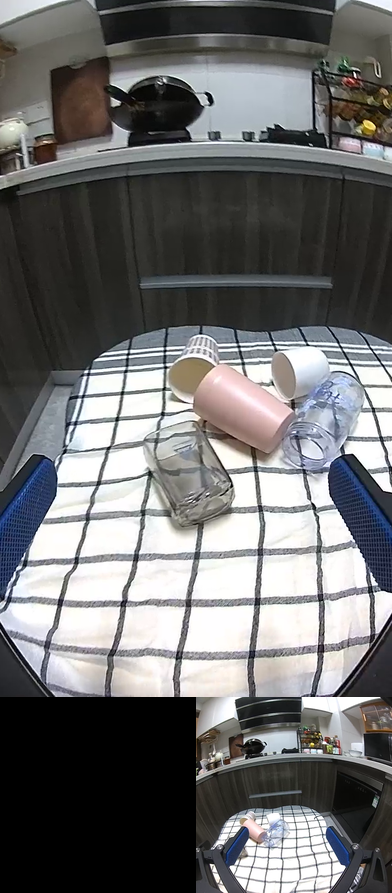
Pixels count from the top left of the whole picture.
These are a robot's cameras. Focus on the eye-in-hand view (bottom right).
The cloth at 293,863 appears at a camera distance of 27 cm.
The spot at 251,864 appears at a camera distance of 25 cm.
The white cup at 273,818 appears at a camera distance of 42 cm.
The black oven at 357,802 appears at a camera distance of 66 cm.
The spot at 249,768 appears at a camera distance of 84 cm.
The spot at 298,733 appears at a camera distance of 115 cm.
